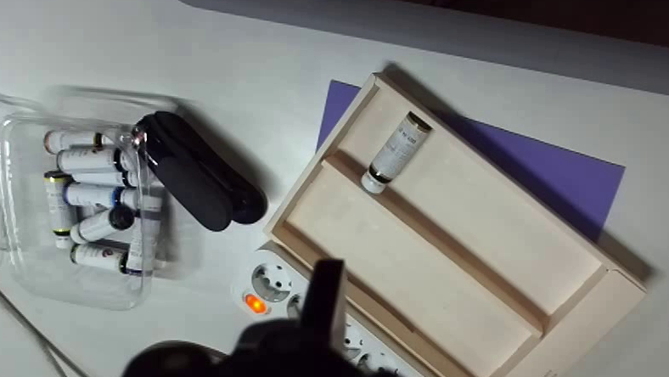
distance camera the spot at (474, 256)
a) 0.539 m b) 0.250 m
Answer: a
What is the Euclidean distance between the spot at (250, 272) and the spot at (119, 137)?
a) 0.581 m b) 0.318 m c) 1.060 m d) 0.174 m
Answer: d
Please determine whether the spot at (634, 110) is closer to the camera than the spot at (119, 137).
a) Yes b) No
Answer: a
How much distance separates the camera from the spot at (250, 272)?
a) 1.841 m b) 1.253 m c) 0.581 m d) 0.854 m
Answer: c
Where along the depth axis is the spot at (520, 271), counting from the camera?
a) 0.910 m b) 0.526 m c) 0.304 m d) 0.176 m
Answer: b
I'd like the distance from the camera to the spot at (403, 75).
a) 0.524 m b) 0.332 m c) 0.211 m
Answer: a
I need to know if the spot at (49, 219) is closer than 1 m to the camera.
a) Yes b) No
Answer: a
